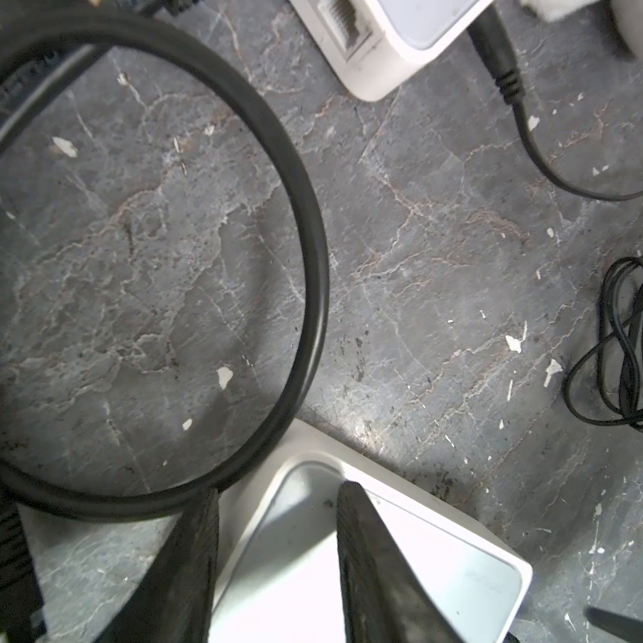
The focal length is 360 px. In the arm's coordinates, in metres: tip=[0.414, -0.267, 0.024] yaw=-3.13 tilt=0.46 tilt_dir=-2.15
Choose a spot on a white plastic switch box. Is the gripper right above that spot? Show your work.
White plastic switch box: pixel (380, 38)
Spot straight below the gripper: (274, 512)
Error right in the image ≈ 0.026 m
Error up in the image ≈ 0.111 m
Image right, in the arm's axes = (cos(yaw), sin(yaw)) = (cos(-3.13), sin(-3.13)) = (-1.000, -0.012)
Image up, in the arm's axes = (-sin(yaw), cos(yaw)) = (0.012, -1.000)
Move = error right × image right + error up × image up = 0.026 × (-1.000, -0.012) + 0.111 × (0.012, -1.000) = (-0.025, -0.111) m
New position = tip + move = (0.414, -0.267) + (-0.025, -0.111) = (0.389, -0.378) m
Length of the move = √((-0.025)² + (-0.111)²) = 0.114 m
Lined up (within 0.02 m)? 0.114 ≥ 0.02, so no
